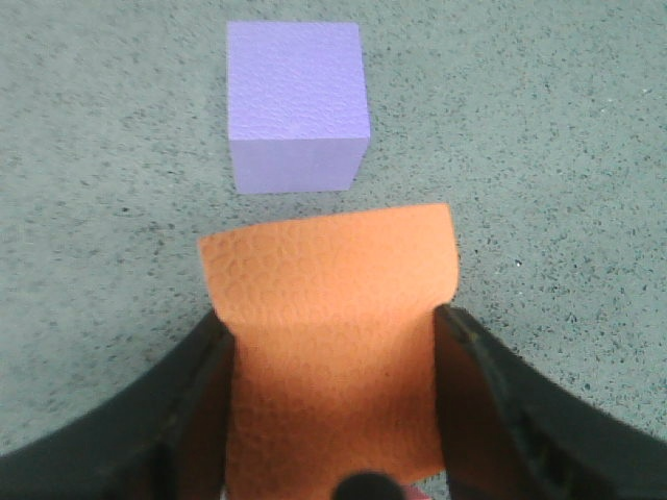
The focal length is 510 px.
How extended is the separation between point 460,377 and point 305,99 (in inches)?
5.91

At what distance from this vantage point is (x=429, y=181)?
0.919 feet

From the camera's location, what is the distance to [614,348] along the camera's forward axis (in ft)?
0.857

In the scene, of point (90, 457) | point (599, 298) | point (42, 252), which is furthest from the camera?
point (599, 298)

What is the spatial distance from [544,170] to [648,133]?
7.3 centimetres

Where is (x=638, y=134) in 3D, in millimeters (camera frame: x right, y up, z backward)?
(180, 54, -306)

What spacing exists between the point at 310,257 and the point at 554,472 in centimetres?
6.3

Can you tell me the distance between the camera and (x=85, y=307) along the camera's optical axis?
23.7 centimetres

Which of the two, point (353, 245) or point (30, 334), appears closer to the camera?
point (353, 245)

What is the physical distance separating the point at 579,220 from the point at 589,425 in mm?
234

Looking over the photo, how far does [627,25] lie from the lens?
33.2cm

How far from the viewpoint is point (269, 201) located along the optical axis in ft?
0.871

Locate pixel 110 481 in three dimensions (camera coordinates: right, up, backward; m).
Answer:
(-0.026, -0.029, -0.059)

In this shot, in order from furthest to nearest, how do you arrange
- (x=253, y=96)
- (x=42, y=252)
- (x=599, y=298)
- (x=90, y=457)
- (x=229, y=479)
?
1. (x=599, y=298)
2. (x=42, y=252)
3. (x=253, y=96)
4. (x=229, y=479)
5. (x=90, y=457)

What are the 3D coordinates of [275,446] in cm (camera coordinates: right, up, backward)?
(-1.2, -4.6, -10.8)

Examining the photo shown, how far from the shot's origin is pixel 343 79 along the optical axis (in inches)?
8.84

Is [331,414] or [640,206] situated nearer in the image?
[331,414]

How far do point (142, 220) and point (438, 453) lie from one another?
0.191 metres

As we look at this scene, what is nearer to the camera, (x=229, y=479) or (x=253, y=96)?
(x=229, y=479)

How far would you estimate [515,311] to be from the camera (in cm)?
26.2

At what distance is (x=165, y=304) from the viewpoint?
0.242 meters

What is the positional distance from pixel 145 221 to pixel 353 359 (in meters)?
0.175

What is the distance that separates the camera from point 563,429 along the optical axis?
7.2cm
